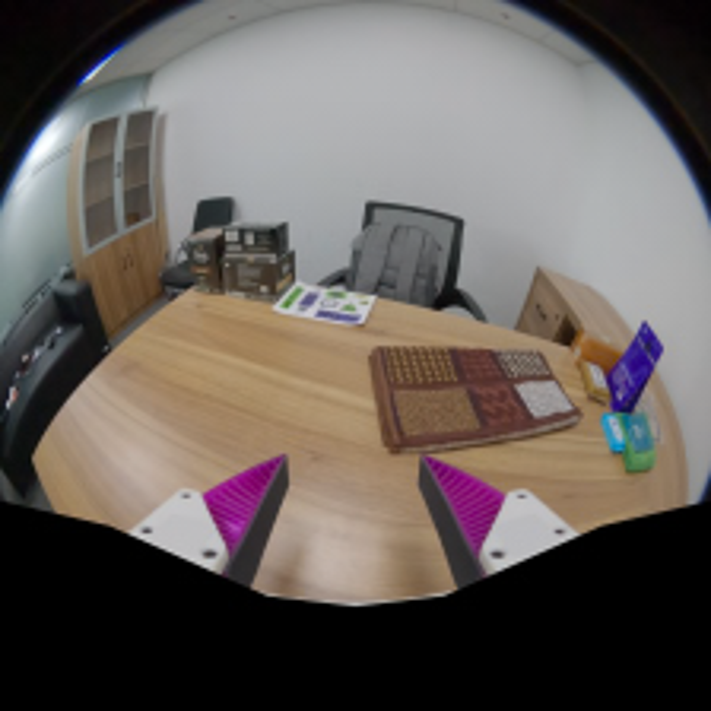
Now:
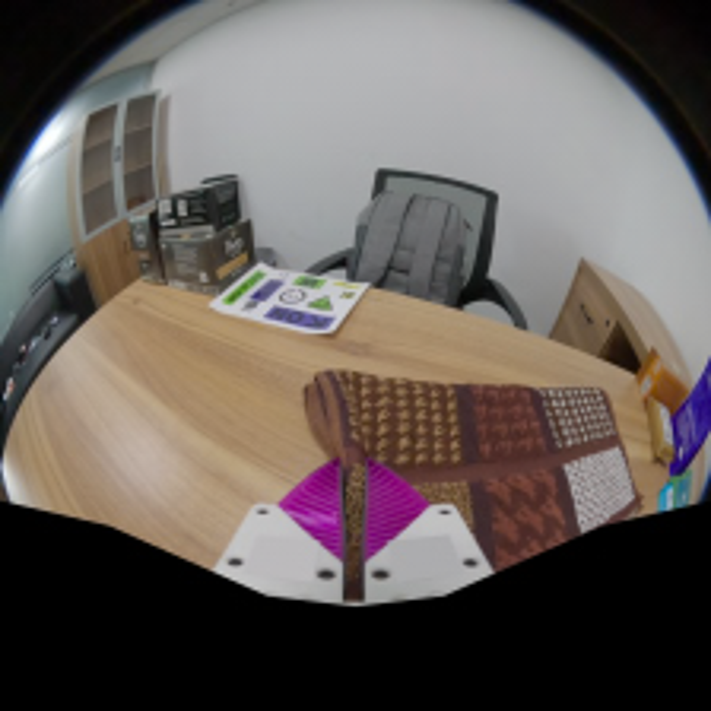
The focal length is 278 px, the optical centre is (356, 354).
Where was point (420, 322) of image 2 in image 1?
[412, 317]
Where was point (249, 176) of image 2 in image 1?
[244, 198]
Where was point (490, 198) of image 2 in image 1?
[457, 224]
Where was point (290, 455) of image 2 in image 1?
[356, 382]
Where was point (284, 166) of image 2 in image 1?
[277, 192]
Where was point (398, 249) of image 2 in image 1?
[386, 268]
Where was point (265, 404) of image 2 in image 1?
[334, 361]
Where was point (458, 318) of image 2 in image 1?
[435, 315]
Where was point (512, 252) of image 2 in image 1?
[478, 264]
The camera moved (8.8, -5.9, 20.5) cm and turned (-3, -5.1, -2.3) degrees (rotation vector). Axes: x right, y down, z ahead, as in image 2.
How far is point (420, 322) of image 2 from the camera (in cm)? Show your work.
In image 1: (412, 317)
Lens distortion: small
With the camera's turn undone = (412, 317) rotated by (3, 5.1, 2.3) degrees = (441, 304)
Shift in x = 441 − 420 = 21 px
Pixels from centre = 441 − 356 = 85 px
Depth = (focal length × move right − pixels from centre × move ahead) / shift = (278 × 8.8 − 85 × 20.5) / 21 = (2446.4 − 1742.5) / 21 = 703.9 / 21 = 33.5 cm
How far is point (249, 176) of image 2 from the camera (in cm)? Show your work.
In image 1: (244, 198)
Lens distortion: too large to triangulate
Depth by eye ≈ 135.5 cm
